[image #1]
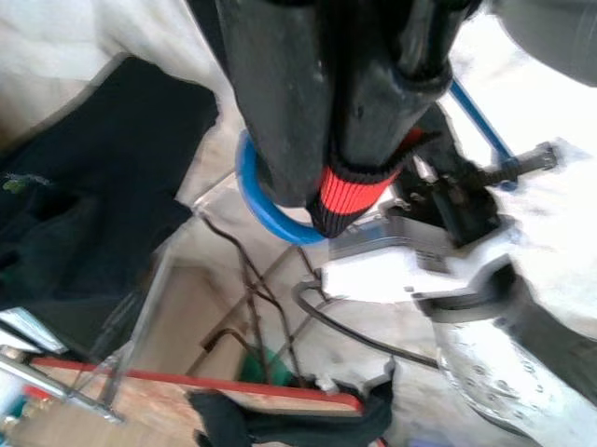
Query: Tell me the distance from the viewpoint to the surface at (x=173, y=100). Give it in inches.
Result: 35.1 in.
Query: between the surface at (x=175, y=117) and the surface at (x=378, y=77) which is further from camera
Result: The surface at (x=175, y=117).
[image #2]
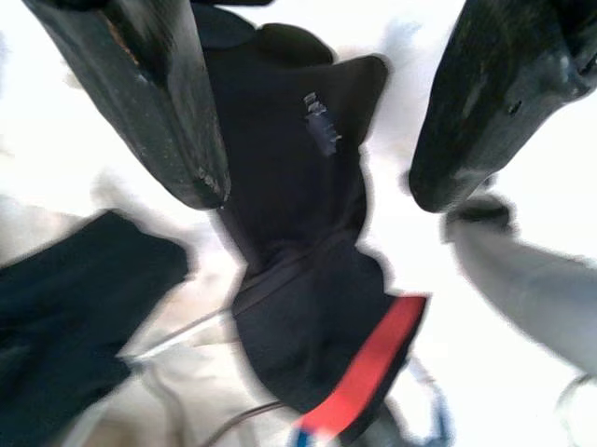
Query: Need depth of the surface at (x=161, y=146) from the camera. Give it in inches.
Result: 2.6 in.
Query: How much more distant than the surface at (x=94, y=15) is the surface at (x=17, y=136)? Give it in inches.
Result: 30.9 in.
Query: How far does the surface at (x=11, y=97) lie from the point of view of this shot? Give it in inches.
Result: 33.0 in.
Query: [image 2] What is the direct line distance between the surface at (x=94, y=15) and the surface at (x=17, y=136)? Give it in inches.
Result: 39.3 in.
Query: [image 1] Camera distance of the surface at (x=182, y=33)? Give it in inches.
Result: 37.3 in.
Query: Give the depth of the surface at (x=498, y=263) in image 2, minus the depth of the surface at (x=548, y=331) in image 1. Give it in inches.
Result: 6.3 in.
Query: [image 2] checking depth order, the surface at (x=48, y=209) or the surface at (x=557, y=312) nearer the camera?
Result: The surface at (x=557, y=312).
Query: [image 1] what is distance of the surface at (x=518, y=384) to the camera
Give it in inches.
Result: 8.0 in.
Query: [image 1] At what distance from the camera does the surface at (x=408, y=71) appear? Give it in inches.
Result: 2.7 in.
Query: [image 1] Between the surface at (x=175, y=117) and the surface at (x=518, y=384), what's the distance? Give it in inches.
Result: 33.7 in.
